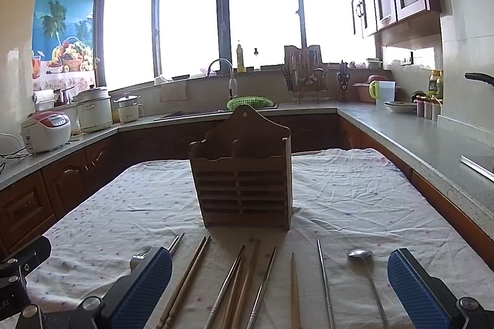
breadth of the slatted brown wooden holder - 152mm
the slatted brown wooden holder distance from lens - 374mm
the speckled white cloth depth value - 515mm
